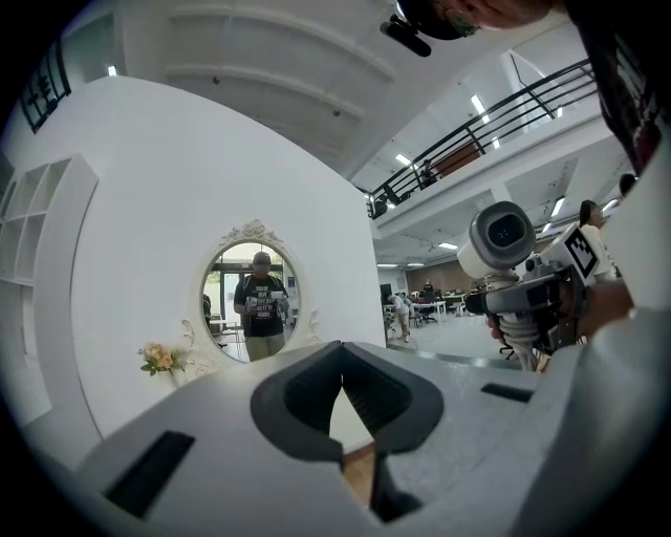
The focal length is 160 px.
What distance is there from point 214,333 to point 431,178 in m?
3.60

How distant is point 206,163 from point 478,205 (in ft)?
11.41

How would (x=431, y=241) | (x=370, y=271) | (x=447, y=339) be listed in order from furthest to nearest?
(x=431, y=241) > (x=447, y=339) > (x=370, y=271)

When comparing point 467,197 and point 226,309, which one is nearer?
point 226,309

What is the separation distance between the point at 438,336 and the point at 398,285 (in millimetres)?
2424

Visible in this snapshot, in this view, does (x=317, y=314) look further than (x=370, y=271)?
No

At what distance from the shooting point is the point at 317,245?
0.88m

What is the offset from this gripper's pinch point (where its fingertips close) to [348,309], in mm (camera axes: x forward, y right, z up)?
(792, 56, -200)

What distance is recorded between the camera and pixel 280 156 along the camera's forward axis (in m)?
0.88

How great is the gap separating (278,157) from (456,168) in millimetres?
2943

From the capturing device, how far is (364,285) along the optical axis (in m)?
1.01

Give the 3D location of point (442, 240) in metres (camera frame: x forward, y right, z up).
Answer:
(4.265, 3.199, 0.787)

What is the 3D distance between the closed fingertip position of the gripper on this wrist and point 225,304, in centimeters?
71.4

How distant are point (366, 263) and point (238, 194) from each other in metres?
0.87

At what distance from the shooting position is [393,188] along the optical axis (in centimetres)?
365.6

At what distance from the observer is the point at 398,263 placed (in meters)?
5.43

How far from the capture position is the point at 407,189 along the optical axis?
3.47 metres

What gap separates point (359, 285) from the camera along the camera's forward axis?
98.7cm

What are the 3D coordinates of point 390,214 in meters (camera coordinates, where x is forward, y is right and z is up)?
(3.417, 1.208, 1.191)

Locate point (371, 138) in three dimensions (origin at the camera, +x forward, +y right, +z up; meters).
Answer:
(3.787, 0.982, 3.686)

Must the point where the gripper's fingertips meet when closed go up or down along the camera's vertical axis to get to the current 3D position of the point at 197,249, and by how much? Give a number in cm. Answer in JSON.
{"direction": "up", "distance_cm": 12.9}

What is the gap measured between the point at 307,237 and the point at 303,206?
0.20 m

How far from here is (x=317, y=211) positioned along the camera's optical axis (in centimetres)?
93.3

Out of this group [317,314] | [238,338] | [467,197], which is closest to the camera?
[238,338]

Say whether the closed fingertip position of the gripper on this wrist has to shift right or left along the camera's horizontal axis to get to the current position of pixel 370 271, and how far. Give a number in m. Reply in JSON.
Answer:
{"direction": "right", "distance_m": 0.219}

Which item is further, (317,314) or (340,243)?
(340,243)

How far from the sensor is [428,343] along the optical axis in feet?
10.59
